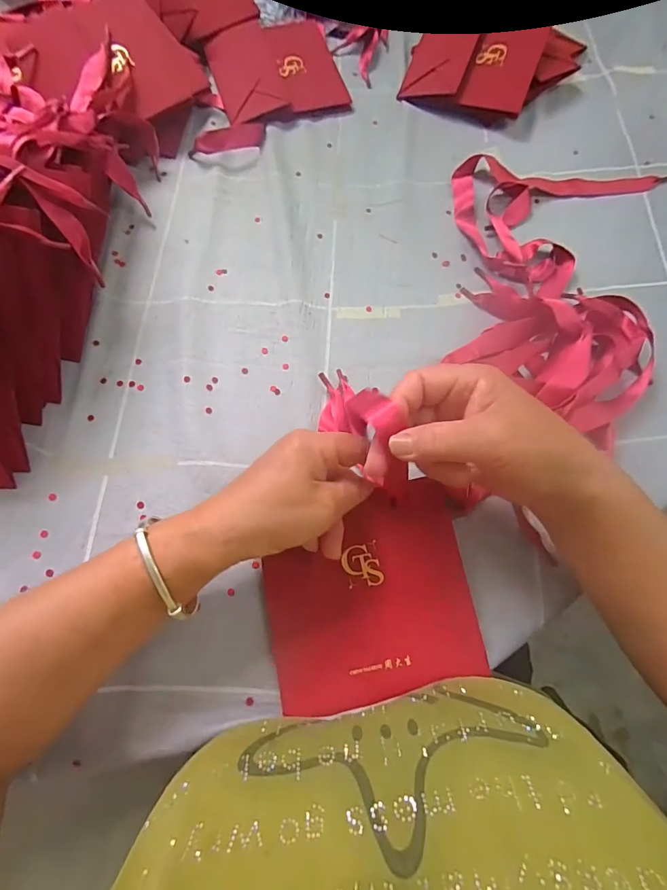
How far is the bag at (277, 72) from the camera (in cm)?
48.5
